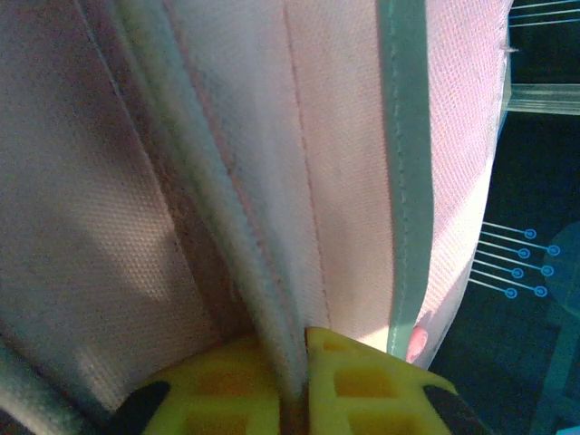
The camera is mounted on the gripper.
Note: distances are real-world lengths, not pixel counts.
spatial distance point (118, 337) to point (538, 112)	81 cm
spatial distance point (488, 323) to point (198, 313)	68 cm
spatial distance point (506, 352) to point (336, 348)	66 cm
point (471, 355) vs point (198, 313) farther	point (471, 355)
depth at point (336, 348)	8 cm
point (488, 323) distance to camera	62 cm
